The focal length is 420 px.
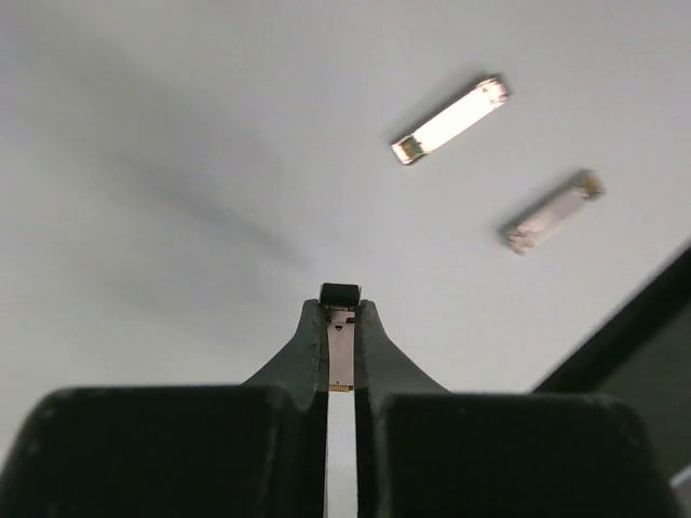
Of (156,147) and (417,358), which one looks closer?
(156,147)

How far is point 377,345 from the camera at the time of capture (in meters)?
0.102

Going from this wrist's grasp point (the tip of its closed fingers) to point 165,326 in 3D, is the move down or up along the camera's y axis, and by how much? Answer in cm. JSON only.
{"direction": "down", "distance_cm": 2.3}

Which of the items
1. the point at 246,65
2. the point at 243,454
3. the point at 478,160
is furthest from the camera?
the point at 478,160

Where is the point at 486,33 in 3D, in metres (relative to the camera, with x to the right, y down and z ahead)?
(0.067, -0.111, 0.203)

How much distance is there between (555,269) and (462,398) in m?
0.255

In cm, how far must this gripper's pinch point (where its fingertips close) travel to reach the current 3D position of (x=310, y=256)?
10.5

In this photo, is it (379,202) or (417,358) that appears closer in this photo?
(379,202)

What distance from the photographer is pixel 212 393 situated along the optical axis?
0.113ft

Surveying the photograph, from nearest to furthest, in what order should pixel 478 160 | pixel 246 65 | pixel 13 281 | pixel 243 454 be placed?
pixel 243 454 → pixel 246 65 → pixel 478 160 → pixel 13 281

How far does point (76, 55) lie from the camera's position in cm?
20.2

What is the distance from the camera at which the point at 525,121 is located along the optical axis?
0.726ft

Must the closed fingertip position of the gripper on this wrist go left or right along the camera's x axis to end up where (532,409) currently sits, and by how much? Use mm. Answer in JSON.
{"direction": "right", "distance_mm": 17}

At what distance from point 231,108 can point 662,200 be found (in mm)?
248

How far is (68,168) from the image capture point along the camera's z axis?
0.224 meters

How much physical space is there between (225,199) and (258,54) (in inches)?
3.01

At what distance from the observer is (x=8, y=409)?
11.53 inches

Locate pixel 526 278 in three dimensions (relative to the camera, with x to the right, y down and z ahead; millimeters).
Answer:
(110, 10, 262)

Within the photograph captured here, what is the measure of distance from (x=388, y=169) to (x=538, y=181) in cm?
8.5

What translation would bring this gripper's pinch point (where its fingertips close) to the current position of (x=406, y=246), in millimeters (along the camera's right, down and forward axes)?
(36, -27, 100)

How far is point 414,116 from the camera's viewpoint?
0.715 feet

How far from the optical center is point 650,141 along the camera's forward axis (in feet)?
0.748

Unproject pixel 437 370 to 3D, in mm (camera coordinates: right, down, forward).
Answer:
(61, 75, 290)

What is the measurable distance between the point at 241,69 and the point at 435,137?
10.4cm

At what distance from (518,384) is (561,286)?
80 mm

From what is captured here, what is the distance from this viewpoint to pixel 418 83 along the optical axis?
0.694 ft
